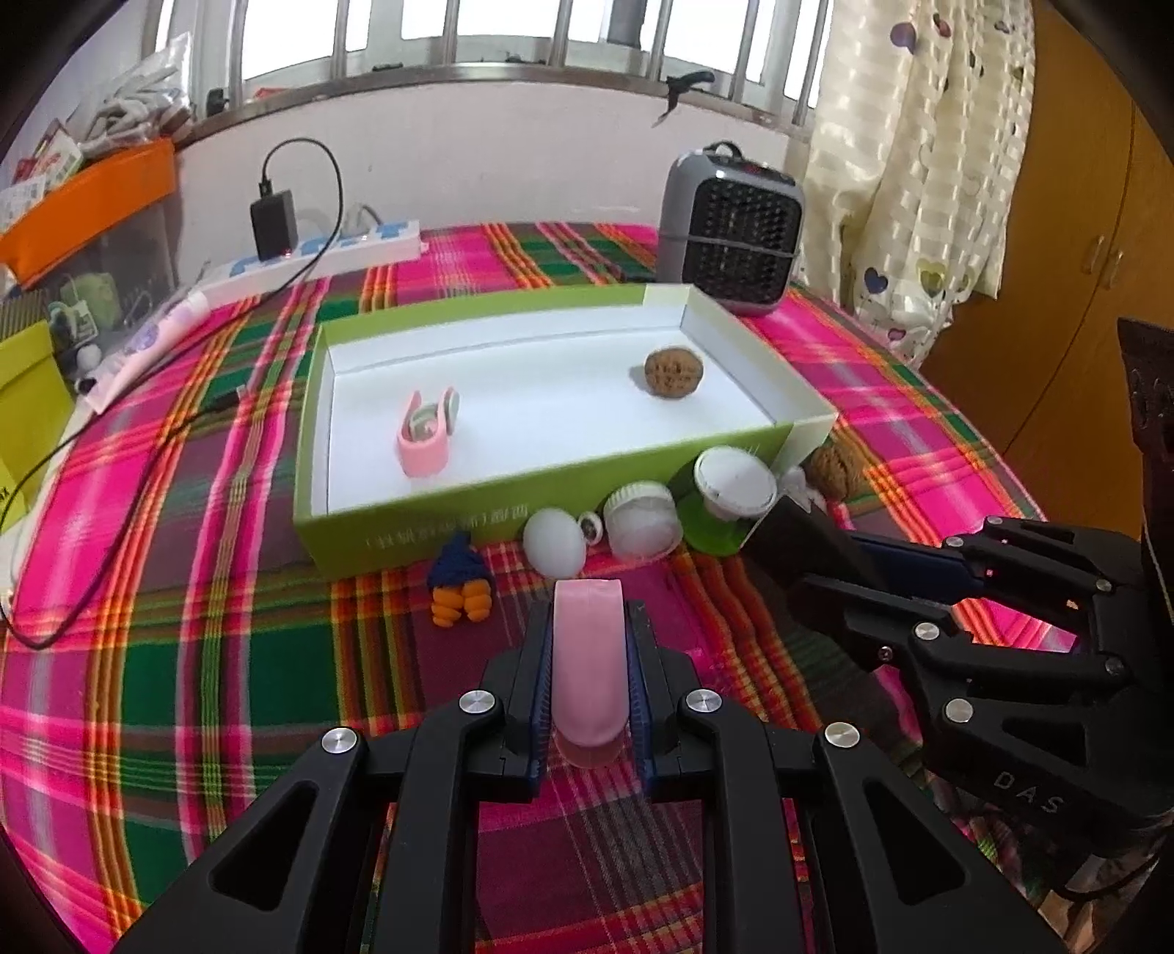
If you cut the photo vertically between the grey heater and the pink clip, would the pink clip be on the right-hand piece?
no

Which side of the grey heater, left or right from the camera's view, can a gripper come in from sideways with no risk of bumping the pink clip?
right

